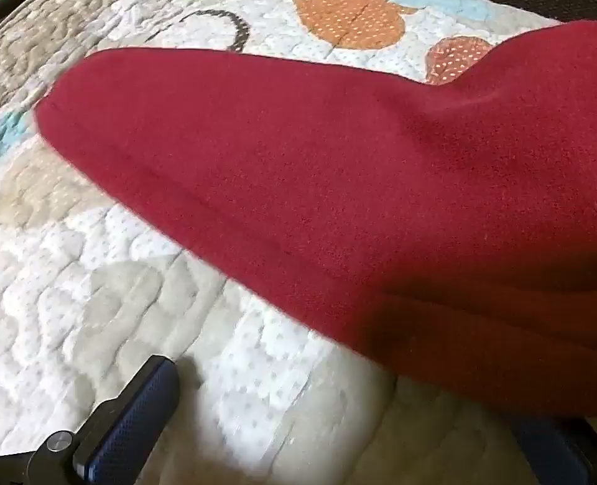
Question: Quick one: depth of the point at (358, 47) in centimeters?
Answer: 20.2

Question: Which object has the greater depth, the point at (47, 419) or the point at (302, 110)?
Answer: point at (302, 110)

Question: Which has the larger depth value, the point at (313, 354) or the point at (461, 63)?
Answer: point at (461, 63)

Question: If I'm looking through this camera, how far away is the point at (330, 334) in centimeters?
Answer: 11.1

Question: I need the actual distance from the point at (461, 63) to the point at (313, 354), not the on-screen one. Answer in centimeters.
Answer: 17.4

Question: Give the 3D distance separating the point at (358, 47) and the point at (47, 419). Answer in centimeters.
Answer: 23.4

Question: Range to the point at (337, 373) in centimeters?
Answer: 10.8

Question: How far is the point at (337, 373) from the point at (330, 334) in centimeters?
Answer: 1.2

